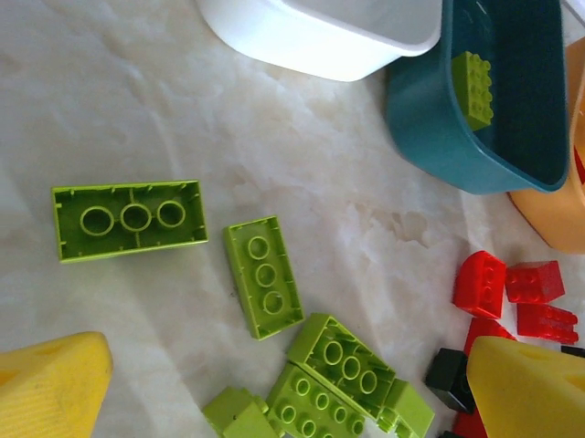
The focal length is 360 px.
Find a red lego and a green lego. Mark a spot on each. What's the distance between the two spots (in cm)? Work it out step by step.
Red lego: at (480, 278), depth ≈ 28.0 cm
Green lego: at (472, 81), depth ≈ 31.9 cm
Gap across the image ≈ 17.1 cm
Depth gap = 31.9 - 28.0 = 3.9 cm
Straight-line distance = sqrt(gap across the image^2 + depth gap^2) = sqrt(17.1^2 + 3.9^2) = 17.5 cm
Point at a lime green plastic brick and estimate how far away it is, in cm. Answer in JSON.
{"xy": [102, 221], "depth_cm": 16.0}
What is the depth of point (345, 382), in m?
0.217
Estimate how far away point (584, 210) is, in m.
0.308
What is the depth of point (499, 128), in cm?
34.8
